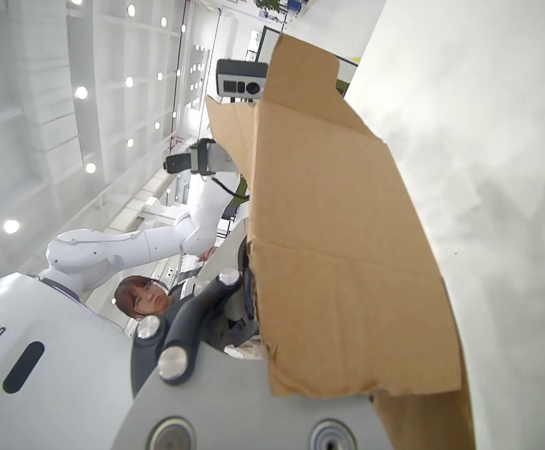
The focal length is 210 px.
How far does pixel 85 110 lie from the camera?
3539 millimetres

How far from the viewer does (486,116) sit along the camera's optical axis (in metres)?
0.184

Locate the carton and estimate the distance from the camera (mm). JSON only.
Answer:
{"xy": [340, 240], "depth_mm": 74}

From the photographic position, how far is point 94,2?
9.109ft

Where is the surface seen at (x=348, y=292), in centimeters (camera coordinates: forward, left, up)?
(6.7, -2.3, -2.1)

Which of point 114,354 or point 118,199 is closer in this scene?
point 114,354

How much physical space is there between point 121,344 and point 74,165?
510.0cm

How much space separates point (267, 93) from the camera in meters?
0.092

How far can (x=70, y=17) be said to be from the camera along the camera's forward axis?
8.696 ft

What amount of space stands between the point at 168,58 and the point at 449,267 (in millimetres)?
7076

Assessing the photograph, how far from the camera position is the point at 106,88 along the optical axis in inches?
144.98

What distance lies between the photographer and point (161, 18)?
4251 millimetres

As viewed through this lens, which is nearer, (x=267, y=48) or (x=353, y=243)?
(x=353, y=243)

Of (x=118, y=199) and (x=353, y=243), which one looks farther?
(x=118, y=199)

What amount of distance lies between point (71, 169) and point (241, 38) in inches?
190.24

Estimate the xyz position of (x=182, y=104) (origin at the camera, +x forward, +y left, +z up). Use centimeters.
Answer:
(583.6, 266.7, 357.5)

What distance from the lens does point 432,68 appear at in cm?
25.3

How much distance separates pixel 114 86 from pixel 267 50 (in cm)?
444.8
